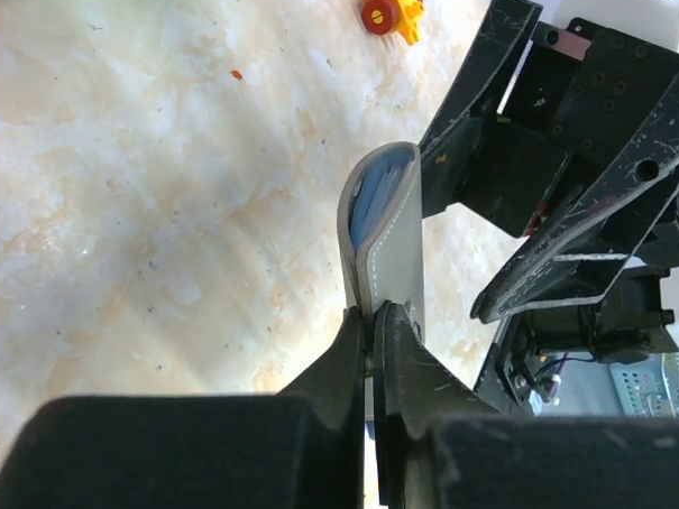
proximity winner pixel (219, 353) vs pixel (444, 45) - Pixel (219, 353).
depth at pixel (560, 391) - 0.602 m.
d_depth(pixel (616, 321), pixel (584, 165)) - 0.233 m.
